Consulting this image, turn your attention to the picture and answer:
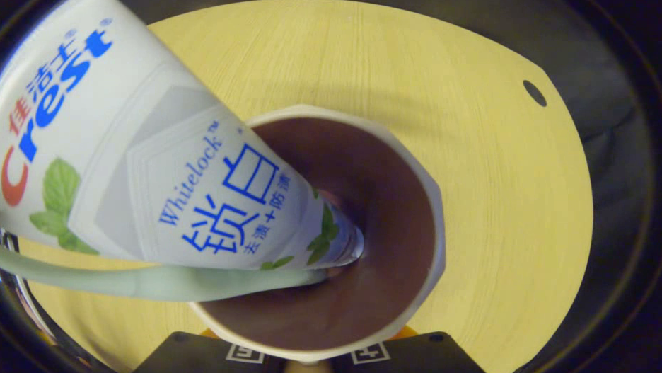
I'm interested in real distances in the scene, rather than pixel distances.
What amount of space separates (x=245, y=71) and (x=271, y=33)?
85 millimetres

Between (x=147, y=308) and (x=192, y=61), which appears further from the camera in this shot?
(x=192, y=61)

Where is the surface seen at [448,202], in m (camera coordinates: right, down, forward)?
(0.103, 0.015, 0.179)

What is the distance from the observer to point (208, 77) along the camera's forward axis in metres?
0.194

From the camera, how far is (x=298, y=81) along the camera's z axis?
0.197 m

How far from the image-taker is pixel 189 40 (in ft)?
0.693

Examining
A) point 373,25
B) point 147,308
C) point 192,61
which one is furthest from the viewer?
point 373,25

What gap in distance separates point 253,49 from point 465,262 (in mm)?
334

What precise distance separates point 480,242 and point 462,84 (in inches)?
7.98

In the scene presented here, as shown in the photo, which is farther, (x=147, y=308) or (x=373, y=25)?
(x=373, y=25)

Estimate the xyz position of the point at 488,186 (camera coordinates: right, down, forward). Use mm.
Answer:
(158, 0, 186)

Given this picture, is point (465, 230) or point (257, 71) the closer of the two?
point (465, 230)

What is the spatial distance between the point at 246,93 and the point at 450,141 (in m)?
0.203

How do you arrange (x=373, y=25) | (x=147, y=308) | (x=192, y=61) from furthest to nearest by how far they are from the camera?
(x=373, y=25) → (x=192, y=61) → (x=147, y=308)

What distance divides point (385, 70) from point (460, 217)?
0.182m

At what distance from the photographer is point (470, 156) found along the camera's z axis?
191 mm

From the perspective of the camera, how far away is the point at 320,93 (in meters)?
0.195

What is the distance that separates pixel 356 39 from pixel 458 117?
157 mm

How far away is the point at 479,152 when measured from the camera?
0.635 ft

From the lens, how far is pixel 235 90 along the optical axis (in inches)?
7.51

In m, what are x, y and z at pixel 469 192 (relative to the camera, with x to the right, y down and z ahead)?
(0.130, 0.006, 0.183)

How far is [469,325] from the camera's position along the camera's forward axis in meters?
0.153

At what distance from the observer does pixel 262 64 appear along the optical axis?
0.663ft
